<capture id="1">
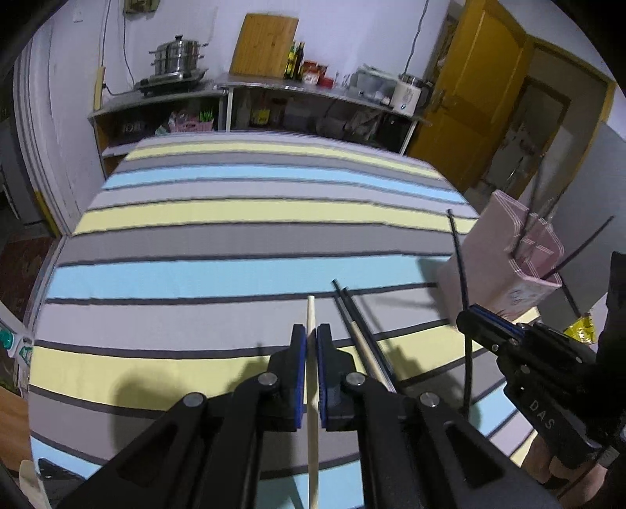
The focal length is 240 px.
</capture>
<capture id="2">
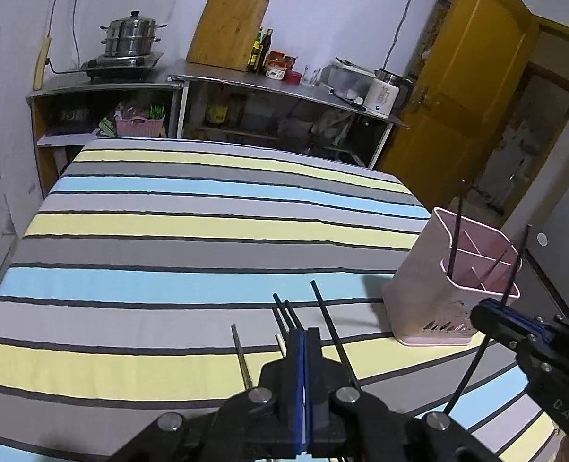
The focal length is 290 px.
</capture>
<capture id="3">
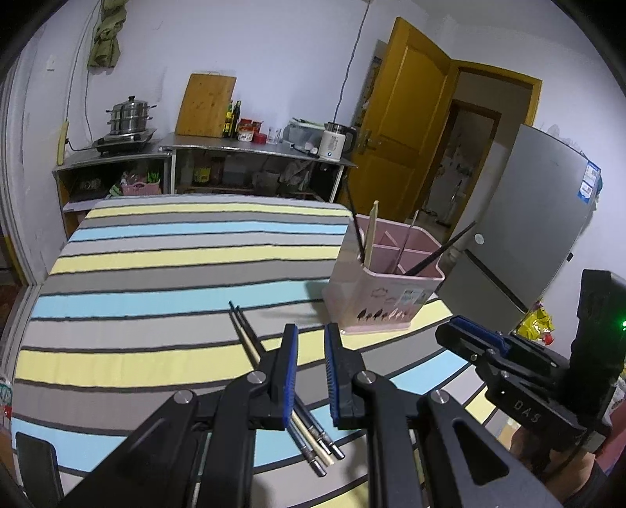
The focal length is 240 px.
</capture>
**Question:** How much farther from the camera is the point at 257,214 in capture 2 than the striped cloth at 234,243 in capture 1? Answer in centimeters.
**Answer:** 18.0 cm

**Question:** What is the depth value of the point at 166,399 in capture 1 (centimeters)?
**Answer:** around 14.3 cm

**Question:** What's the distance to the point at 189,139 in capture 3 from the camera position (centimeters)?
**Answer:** around 108.8 cm

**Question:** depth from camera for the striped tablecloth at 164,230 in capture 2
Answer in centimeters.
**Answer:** around 35.5 cm

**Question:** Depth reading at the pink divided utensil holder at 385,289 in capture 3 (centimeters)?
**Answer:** around 29.3 cm

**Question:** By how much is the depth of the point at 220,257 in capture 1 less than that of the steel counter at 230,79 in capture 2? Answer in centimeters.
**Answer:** 86.7 cm

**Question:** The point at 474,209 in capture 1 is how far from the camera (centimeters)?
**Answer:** around 214.8 cm

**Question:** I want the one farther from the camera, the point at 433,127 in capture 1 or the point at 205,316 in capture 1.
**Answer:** the point at 433,127 in capture 1

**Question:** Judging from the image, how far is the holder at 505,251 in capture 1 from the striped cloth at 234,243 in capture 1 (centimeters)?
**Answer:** around 28.2 cm

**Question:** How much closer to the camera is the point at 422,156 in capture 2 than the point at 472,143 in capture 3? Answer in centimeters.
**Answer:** 94.3 cm

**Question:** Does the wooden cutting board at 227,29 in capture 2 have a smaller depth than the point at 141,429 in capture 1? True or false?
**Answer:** false

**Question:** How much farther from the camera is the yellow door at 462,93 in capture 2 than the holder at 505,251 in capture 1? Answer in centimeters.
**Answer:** 116.9 cm

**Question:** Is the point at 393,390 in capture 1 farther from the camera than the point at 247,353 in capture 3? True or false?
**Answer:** false

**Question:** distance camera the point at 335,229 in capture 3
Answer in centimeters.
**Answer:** around 60.1 cm

